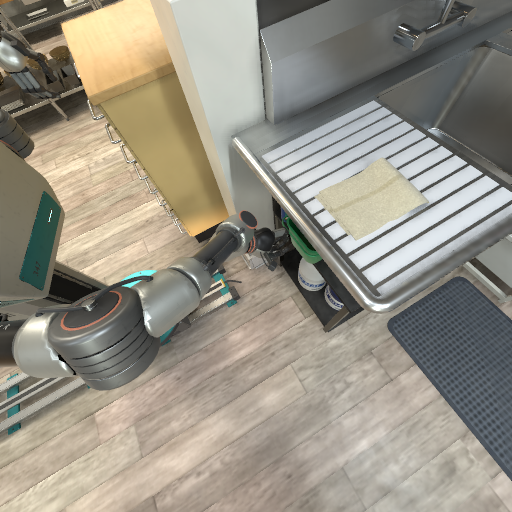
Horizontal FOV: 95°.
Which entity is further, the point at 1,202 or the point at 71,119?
the point at 71,119

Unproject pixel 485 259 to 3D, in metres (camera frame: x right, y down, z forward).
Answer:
(1.170, 0.018, 1.185)

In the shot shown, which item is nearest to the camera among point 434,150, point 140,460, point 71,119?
point 434,150

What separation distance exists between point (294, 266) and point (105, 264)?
1.30 metres

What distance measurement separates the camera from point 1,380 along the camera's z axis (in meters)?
1.35

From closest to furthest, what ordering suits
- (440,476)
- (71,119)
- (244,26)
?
(244,26) < (440,476) < (71,119)

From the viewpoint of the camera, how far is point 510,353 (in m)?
1.12

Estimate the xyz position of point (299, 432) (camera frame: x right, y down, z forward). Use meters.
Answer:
(0.204, 0.827, 1.089)

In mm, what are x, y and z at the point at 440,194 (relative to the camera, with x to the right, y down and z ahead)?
(409, -136, 516)

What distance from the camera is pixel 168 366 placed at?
128.3cm

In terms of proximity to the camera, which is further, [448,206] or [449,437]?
[449,437]

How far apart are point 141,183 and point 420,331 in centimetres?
218.8

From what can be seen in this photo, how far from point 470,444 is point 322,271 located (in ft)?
3.38

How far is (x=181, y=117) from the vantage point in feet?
3.00

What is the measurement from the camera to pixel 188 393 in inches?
47.78

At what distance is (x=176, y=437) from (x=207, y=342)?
0.45 m

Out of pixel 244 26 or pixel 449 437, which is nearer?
pixel 244 26

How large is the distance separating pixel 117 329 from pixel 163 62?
0.89 metres

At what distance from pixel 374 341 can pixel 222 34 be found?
136.1cm

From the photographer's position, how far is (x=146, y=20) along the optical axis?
93.1 cm

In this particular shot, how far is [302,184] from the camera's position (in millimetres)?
573

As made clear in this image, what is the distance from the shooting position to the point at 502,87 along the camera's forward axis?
769mm

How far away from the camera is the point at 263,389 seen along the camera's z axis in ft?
3.88
